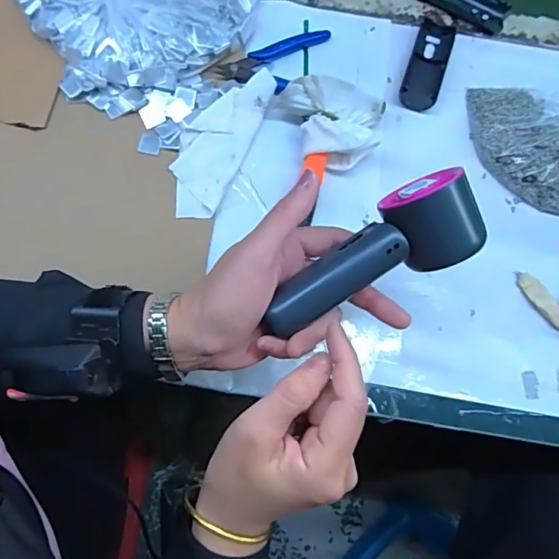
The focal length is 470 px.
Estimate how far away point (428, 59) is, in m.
0.474
